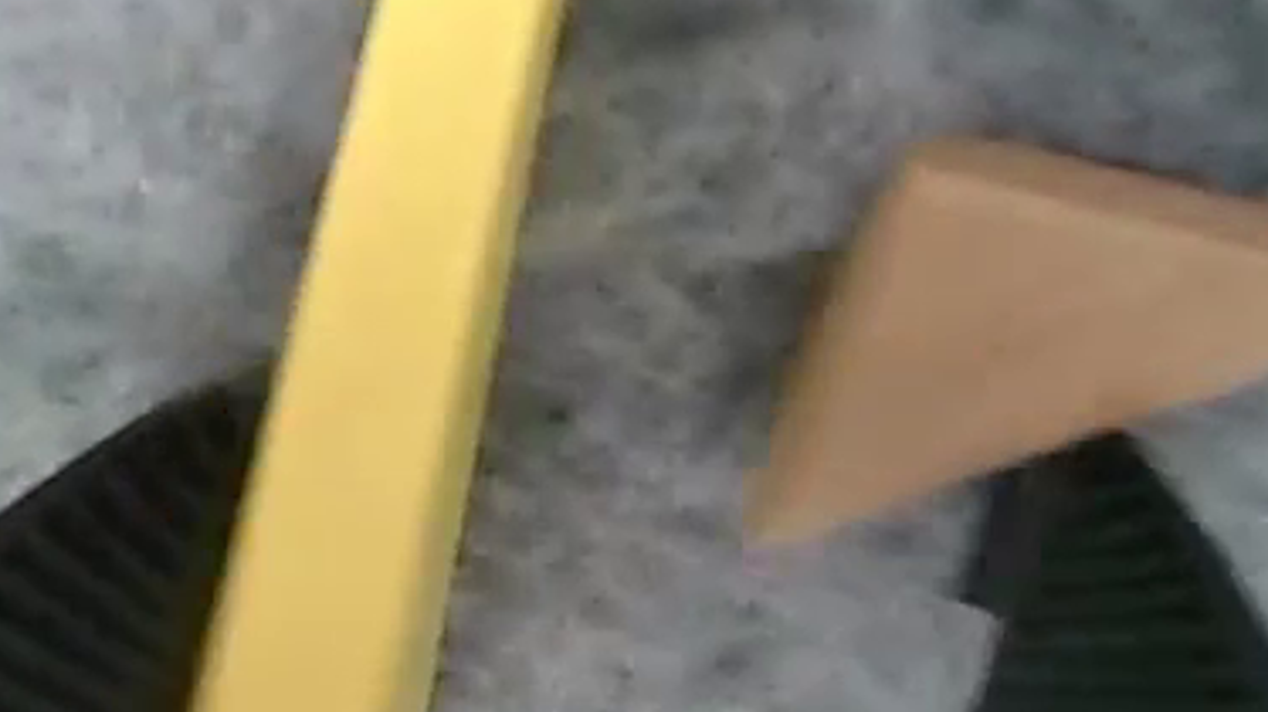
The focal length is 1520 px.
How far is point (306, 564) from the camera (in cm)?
8.0
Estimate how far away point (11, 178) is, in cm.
10.6
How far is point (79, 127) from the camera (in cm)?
10.4
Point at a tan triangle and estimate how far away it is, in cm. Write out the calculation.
Pixel: (1069, 327)
Endpoints: (1012, 143), (1110, 428)
Apparent size = √((1110 − 1012)² + (428 − 143)²) = 301 px
True size ≈ 2.0 cm
Depth = focal length × true size / apparent size = 1520 × 2.0 / 301 = 10.1 cm
